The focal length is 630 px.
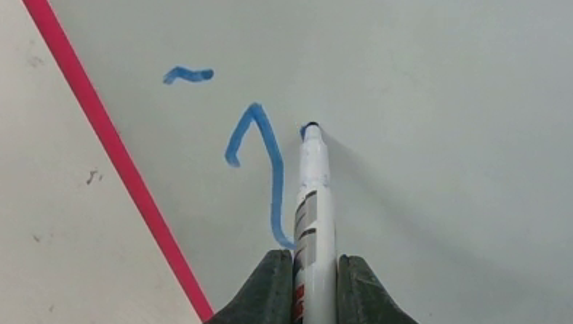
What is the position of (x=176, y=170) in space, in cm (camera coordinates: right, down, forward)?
(-3.3, 0.3, 19.4)

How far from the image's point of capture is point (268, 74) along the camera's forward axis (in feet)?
0.576

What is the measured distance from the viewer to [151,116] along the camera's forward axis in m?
0.184

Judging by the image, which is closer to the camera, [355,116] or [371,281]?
[371,281]

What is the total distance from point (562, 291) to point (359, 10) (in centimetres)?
13.0

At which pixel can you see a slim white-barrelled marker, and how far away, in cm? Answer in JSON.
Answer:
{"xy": [311, 199], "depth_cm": 15.0}

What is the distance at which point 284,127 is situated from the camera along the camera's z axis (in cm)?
18.5

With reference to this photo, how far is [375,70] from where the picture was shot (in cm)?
17.4

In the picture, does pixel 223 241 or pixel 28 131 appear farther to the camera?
pixel 28 131

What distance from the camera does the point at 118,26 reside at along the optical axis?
0.552 feet

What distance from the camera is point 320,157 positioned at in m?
0.168

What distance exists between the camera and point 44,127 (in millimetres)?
366

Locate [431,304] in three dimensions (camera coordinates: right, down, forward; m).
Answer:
(0.053, 0.052, 0.226)

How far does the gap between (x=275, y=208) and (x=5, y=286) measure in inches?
8.37

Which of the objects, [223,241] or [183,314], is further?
[183,314]

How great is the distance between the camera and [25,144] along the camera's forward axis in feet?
1.201

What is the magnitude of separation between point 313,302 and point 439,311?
0.404 ft

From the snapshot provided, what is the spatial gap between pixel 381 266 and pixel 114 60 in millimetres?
110
